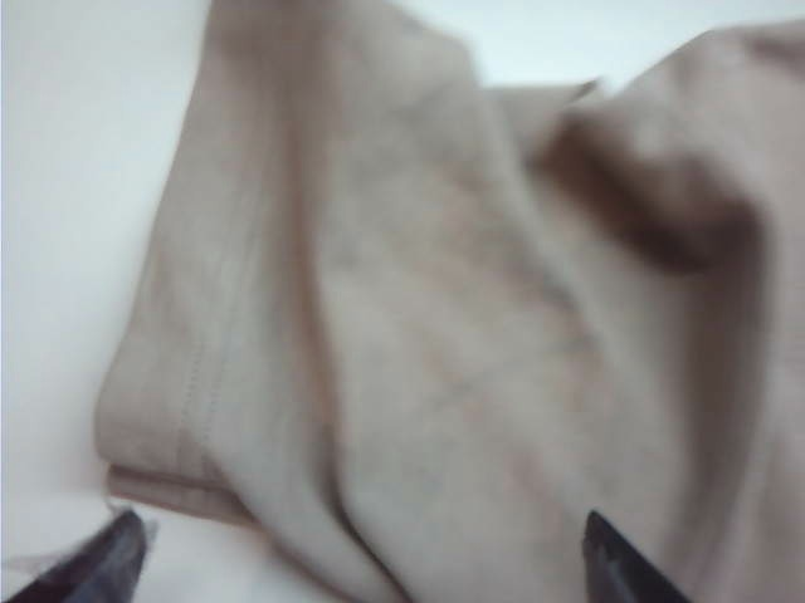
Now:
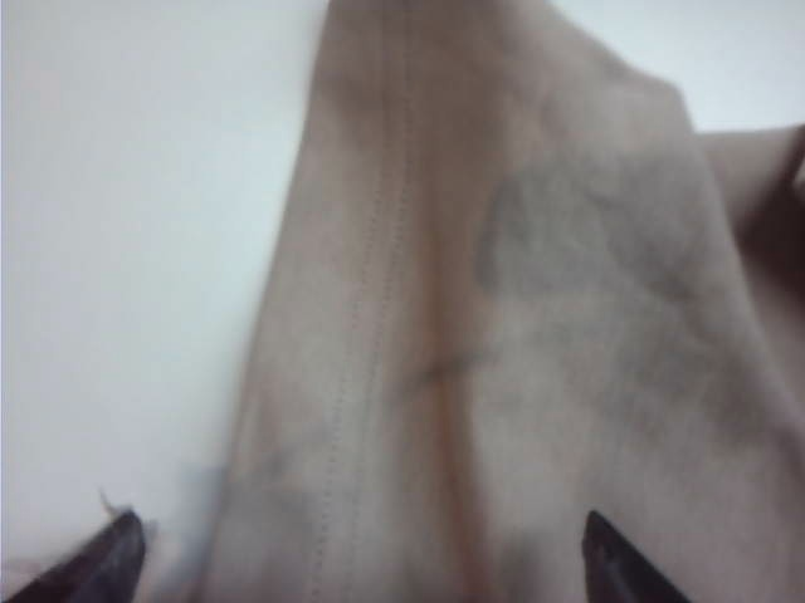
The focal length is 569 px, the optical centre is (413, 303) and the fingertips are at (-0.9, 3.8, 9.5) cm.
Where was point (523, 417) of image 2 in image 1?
[359, 272]
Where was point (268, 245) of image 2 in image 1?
[168, 154]
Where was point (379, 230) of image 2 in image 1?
[255, 145]
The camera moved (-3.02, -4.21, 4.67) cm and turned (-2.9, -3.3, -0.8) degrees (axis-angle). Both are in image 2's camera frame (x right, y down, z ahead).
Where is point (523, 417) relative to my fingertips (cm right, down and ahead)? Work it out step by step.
In image 1: (359, 272)
Lens distortion: small
With the camera's turn undone = (359, 272) rotated by (2.9, 3.3, 0.8) degrees = (392, 243)
Shift in y = 243 − 417 = -174 px
Pixels from centre = 243 − 303 = -60 px
Depth = (focal length × move down − pixels from centre × move ahead) / shift = (569 × (-4.21) − (-60) × 4.67) / (-174) = (-2395.49 − (-280.2)) / (-174) = -2115.29 / (-174) = 12.2 cm
Right of the camera = (x − centre x) × depth / focal length = (523 − 413) × 12.2 / 569 = 2.4 cm
Down from the camera = (y − centre y) × depth / focal length = (417 − 303) × 12.2 / 569 = 2.4 cm
Offset = (right, down, depth) − fingertips = (2.4, 2.4, 12.2) − (-0.9, 3.8, 9.5) = (3.3, -1.4, 2.7) cm
Between the fingers? no
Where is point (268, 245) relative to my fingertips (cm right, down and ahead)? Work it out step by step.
In image 1: (168, 154)
Lens distortion: small
With the camera's turn undone = (168, 154) rotated by (2.9, 3.3, 0.8) degrees = (205, 123)
Shift in y = 123 − 245 = -122 px
Pixels from centre = 123 − 303 = -180 px
Depth = (focal length × move down − pixels from centre × move ahead) / shift = (569 × (-4.21) − (-180) × 4.67) / (-122) = (-2395.49 − (-840.6)) / (-122) = -1554.89 / (-122) = 12.7 cm
Right of the camera = (x − centre x) × depth / focal length = (268 − 413) × 12.7 / 569 = -3.2 cm
Down from the camera = (y − centre y) × depth / focal length = (245 − 303) × 12.7 / 569 = -1.3 cm
Offset = (right, down, depth) − fingertips = (-3.2, -1.3, 12.7) − (-0.9, 3.8, 9.5) = (-2.3, -5.1, 3.2) cm
Between the fingers? no
